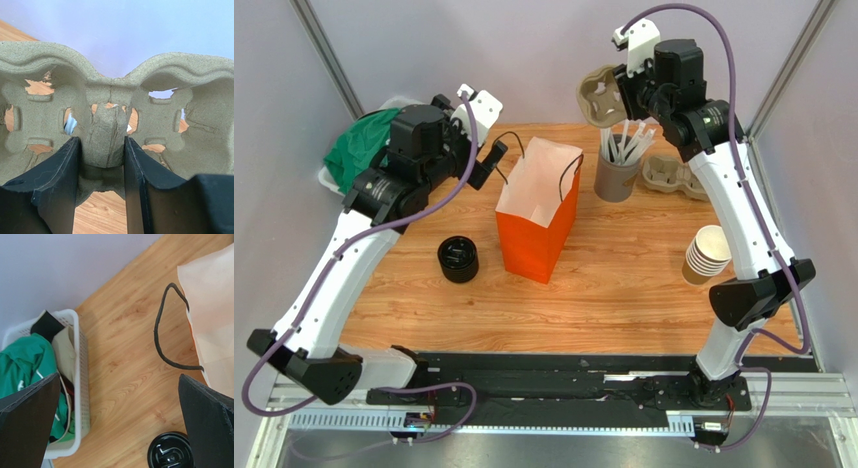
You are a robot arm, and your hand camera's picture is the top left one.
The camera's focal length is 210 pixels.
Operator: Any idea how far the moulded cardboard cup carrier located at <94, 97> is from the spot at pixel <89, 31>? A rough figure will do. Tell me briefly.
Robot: ~42 cm
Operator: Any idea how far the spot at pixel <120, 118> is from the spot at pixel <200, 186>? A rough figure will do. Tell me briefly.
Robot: ~9 cm
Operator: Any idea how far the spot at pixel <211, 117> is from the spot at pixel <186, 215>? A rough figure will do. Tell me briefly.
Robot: ~14 cm
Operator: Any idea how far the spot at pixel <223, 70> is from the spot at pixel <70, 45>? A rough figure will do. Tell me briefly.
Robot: ~49 cm
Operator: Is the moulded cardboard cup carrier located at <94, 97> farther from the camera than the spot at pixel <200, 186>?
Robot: Yes
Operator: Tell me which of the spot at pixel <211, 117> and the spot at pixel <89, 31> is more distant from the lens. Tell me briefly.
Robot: The spot at pixel <89, 31> is further.
